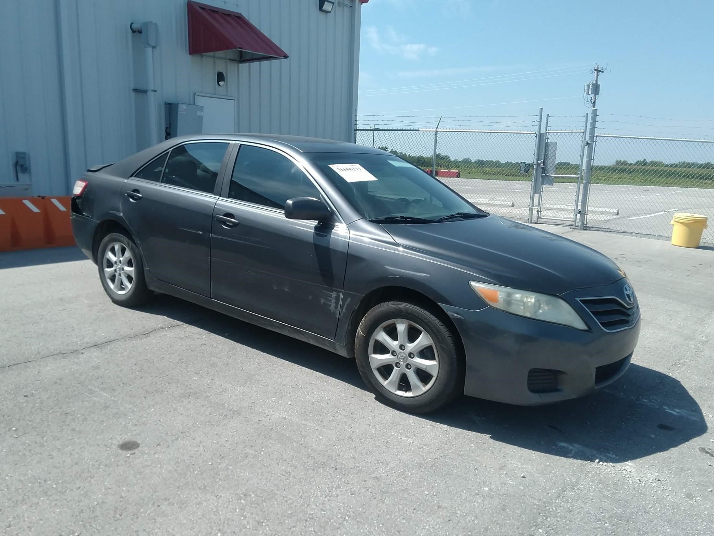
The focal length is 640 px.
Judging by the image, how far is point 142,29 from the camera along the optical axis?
37.4 ft

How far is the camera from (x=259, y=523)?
2.68 metres

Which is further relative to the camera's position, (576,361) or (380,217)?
(380,217)

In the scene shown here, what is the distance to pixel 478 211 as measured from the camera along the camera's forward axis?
5122mm

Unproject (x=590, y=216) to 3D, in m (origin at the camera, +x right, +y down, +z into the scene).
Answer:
(6.13, -1.36, 17.04)

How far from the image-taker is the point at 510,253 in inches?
155

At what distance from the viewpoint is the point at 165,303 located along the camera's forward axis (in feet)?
19.5

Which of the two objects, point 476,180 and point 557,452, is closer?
point 557,452

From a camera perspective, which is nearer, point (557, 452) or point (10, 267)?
point (557, 452)

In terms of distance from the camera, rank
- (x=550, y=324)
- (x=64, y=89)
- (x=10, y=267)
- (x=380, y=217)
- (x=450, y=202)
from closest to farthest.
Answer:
(x=550, y=324), (x=380, y=217), (x=450, y=202), (x=10, y=267), (x=64, y=89)

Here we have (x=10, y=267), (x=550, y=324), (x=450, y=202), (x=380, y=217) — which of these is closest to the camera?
(x=550, y=324)

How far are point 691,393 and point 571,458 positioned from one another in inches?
63.3

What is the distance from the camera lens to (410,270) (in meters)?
3.81

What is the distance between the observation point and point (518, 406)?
4.20 m

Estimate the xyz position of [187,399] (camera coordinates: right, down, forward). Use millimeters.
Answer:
(-1040, 809, 3858)

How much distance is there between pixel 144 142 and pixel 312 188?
856 centimetres

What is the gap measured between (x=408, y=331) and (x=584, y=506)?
1.35m

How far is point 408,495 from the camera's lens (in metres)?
3.01

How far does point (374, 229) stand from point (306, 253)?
0.49 meters

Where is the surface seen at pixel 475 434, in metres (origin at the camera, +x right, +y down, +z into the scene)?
(0.69, 0.97, 3.71)

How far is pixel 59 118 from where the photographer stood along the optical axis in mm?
10683

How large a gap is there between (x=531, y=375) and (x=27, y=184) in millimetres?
8630

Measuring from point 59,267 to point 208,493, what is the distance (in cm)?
556
